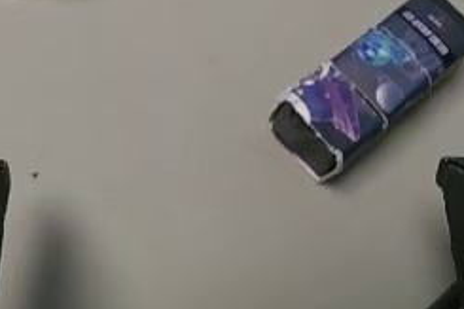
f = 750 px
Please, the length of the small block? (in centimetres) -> 4.5 cm
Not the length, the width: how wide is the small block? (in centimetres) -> 1.6 cm
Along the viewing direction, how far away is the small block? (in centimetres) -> 14.2 cm
